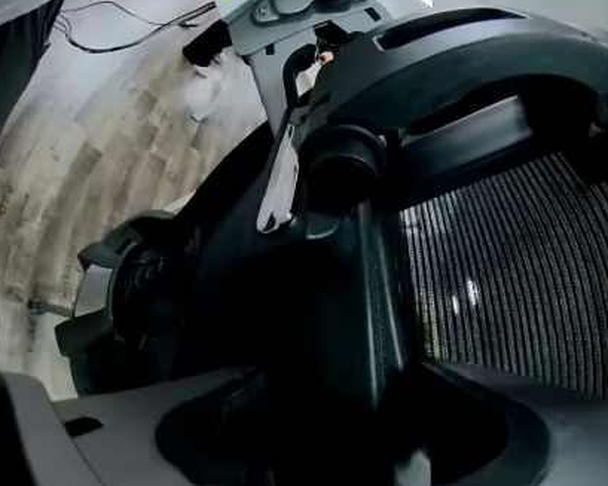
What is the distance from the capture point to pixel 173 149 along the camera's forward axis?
4.648 feet

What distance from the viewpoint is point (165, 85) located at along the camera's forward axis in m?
1.382

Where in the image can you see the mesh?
(547, 266)

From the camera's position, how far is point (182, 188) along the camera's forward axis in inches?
56.94

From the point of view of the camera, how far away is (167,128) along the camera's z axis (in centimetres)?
138.5

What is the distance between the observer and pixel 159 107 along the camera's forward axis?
4.387 feet

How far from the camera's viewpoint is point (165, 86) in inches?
54.45
